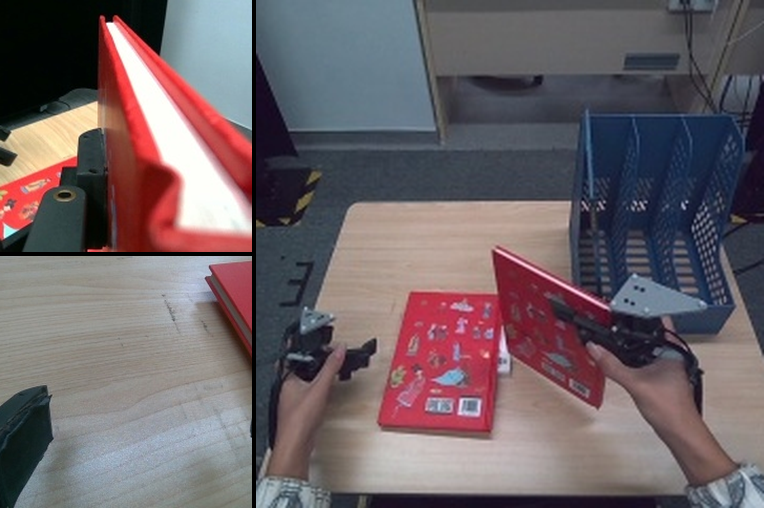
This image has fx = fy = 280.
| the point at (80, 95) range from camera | 2.1 m |
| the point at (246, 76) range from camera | 1.6 m |
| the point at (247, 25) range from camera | 1.5 m |
